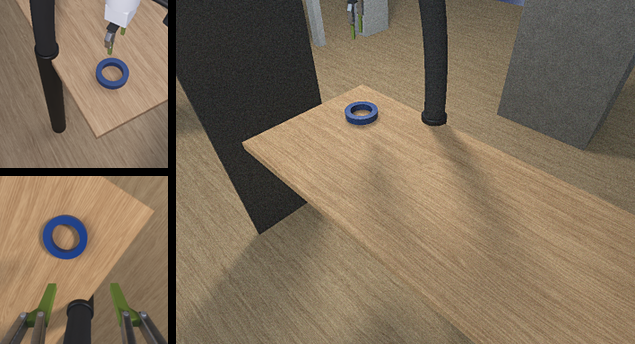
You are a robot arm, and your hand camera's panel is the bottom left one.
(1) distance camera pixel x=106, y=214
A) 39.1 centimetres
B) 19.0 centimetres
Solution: A
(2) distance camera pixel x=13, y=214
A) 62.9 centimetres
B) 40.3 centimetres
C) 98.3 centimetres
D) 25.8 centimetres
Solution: B
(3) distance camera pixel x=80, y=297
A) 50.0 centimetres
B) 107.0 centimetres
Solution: A
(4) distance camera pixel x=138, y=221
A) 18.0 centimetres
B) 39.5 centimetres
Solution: B
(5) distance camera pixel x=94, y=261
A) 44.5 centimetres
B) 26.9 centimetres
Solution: A
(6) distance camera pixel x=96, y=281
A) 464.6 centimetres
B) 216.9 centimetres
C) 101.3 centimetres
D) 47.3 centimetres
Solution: D
